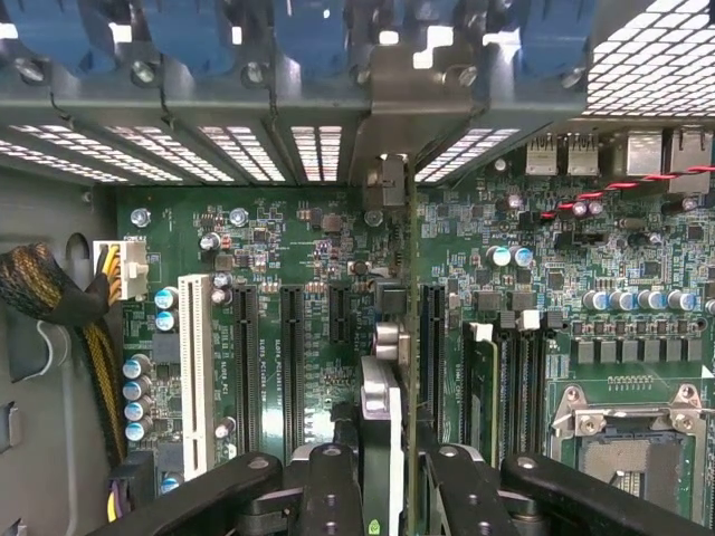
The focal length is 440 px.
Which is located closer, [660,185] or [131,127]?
[131,127]

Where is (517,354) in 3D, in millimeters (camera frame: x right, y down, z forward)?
(72, 36, 196)

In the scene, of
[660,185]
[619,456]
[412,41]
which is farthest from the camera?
[619,456]

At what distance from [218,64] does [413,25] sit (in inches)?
1.41

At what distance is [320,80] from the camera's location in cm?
8.3

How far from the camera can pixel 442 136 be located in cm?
11.3

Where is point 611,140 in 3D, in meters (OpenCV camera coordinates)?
(0.104, -0.054, 0.177)

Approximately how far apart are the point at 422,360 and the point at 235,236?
0.321 feet

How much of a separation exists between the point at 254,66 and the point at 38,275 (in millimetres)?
90

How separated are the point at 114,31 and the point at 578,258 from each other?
19.2cm

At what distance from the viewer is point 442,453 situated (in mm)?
103

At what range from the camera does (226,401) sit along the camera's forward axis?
0.630 feet

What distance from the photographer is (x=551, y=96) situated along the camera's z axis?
86mm

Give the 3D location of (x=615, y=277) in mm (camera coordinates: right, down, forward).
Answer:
(118, 2, 200)

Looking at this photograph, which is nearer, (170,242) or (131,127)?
(131,127)

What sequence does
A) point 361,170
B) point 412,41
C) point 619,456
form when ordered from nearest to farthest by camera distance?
point 412,41 < point 361,170 < point 619,456

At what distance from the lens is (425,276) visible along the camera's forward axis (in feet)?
0.640

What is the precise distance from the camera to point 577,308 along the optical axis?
20.0 centimetres

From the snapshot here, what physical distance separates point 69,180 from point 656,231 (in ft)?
0.810

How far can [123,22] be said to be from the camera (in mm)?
76

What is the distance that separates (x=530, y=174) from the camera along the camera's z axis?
0.596 ft

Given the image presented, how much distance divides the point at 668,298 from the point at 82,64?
234 millimetres

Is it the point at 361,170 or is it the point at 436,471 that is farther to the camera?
the point at 361,170
